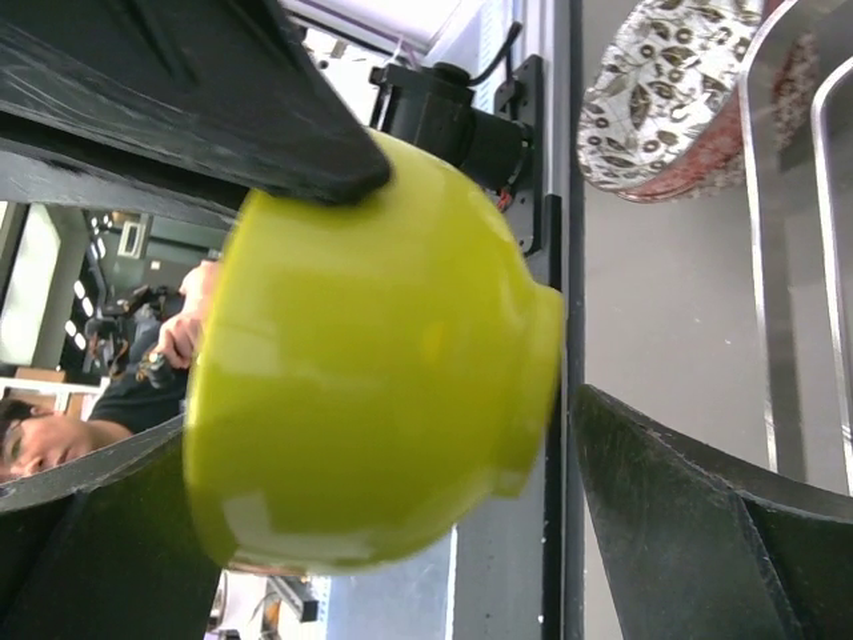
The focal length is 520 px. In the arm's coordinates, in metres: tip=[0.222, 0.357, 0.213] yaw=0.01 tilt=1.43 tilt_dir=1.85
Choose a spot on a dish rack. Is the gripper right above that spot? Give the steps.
Dish rack: pixel (780, 403)
Where the gripper would land: (795, 449)
Offset right in the picture ≈ 0.052 m (measured parallel to the ground, though from here the point appears left of the landing spot)
Offset up in the picture ≈ -0.003 m
Picture right, in the arm's axes = (cos(yaw), sin(yaw)) = (cos(0.01), sin(0.01)) = (1.000, 0.010)
Picture up, in the arm's axes = (-sin(yaw), cos(yaw)) = (-0.010, 1.000)
Move = offset right * picture right + offset up * picture up = 0.052 * (1.000, 0.010) + (-0.003) * (-0.010, 1.000) = (0.052, -0.002) m
Target = tip + move = (0.222, 0.357) + (0.052, -0.002) = (0.274, 0.355) m
Distance to move = sqrt(0.052^2 + (-0.002)^2) = 0.052 m
Lined up (within 0.02 m)? 0.052 >= 0.02, so no
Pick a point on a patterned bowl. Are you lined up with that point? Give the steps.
Patterned bowl: pixel (659, 103)
Where the gripper would land: (795, 449)
Offset right in the picture ≈ -0.004 m
Offset up in the picture ≈ 0.195 m
Picture right, in the arm's axes = (cos(yaw), sin(yaw)) = (cos(0.01), sin(0.01)) = (1.000, 0.010)
Picture up, in the arm's axes = (-sin(yaw), cos(yaw)) = (-0.010, 1.000)
Move = offset right * picture right + offset up * picture up = -0.004 * (1.000, 0.010) + 0.195 * (-0.010, 1.000) = (-0.006, 0.195) m
Target = tip + move = (0.222, 0.357) + (-0.006, 0.195) = (0.216, 0.552) m
Distance to move = sqrt((-0.006)^2 + 0.195^2) = 0.195 m
Lined up (within 0.02 m)? 0.195 >= 0.02, so no
